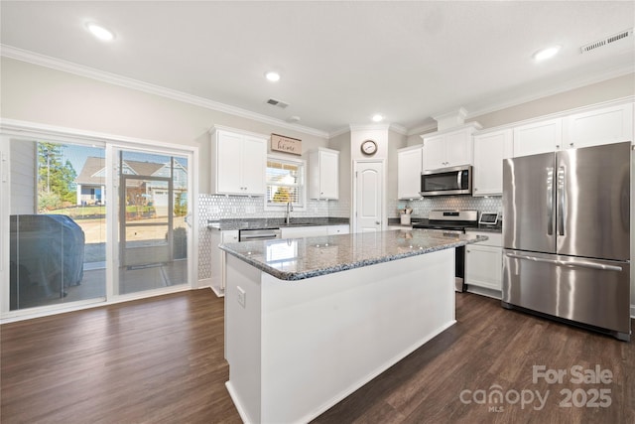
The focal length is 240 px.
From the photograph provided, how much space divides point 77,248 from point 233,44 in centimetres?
299

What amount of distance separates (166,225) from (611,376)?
4.72 m

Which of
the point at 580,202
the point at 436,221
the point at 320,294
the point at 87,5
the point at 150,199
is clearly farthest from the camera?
the point at 436,221

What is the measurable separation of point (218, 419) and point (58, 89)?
3765 mm

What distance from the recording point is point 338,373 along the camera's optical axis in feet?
4.89

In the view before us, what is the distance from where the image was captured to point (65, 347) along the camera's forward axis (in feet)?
6.82

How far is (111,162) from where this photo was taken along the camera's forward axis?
3.09 meters

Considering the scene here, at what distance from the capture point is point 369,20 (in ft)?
6.98

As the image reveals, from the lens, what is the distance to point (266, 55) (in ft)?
8.59

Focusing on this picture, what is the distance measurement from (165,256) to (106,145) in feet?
5.24

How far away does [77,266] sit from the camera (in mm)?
2955

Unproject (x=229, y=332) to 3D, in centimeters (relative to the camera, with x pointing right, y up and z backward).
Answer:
(-58, -79, -160)

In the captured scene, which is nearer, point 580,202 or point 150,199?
point 580,202

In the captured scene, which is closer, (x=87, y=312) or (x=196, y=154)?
(x=87, y=312)

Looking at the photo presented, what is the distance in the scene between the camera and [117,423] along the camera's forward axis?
1338mm

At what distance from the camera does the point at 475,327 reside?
2482 millimetres

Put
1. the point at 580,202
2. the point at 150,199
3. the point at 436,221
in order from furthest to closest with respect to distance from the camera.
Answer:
1. the point at 436,221
2. the point at 150,199
3. the point at 580,202

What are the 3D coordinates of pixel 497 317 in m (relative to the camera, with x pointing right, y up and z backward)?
(2.02, -1.18, -2.73)

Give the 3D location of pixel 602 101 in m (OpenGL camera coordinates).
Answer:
(3.31, 1.28, -2.83)

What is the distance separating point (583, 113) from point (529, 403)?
3.22 meters

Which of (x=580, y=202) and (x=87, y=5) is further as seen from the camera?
(x=580, y=202)

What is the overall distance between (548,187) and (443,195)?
1.46 meters

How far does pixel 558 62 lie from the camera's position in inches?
106
